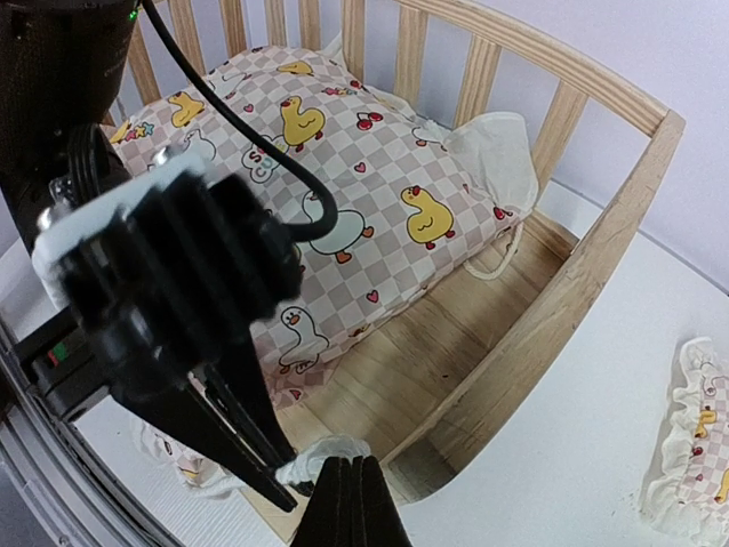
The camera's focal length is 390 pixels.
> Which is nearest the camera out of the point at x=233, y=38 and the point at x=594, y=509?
the point at x=594, y=509
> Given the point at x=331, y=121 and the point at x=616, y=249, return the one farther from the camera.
the point at x=331, y=121
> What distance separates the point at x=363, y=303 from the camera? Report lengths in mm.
around 273mm
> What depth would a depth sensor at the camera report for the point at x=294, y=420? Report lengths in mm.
around 290mm
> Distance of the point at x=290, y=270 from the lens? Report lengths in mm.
around 57mm
